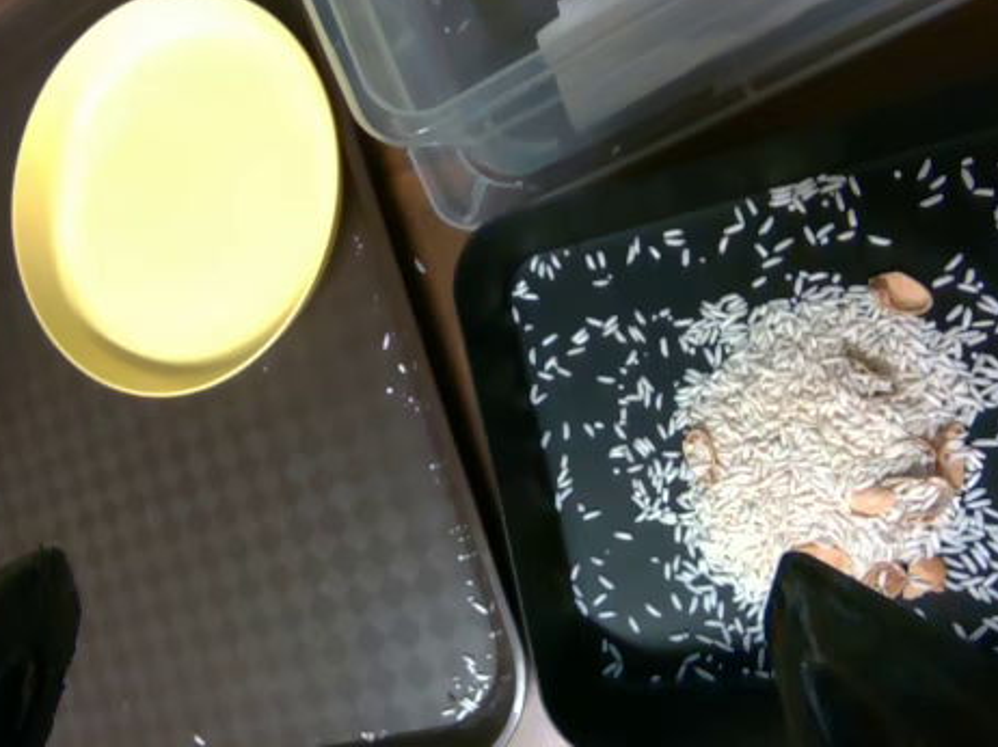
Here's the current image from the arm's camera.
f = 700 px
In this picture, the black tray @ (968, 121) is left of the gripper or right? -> right
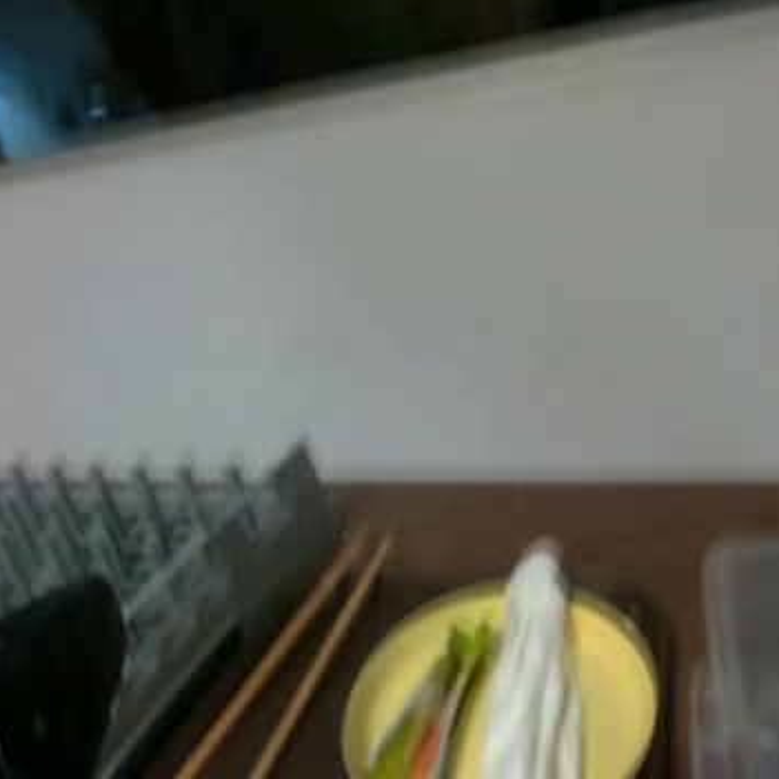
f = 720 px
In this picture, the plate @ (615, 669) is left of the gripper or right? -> right
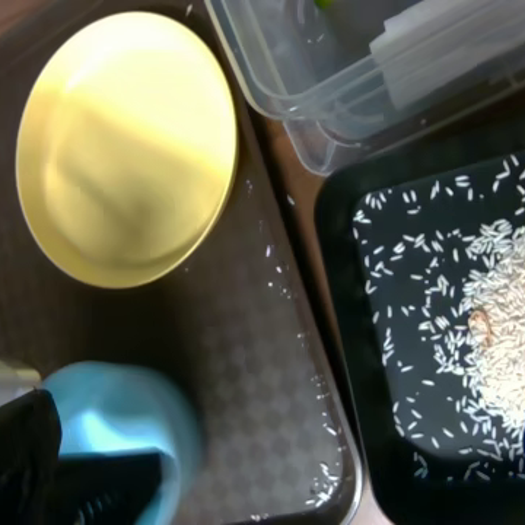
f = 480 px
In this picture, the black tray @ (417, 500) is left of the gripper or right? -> right
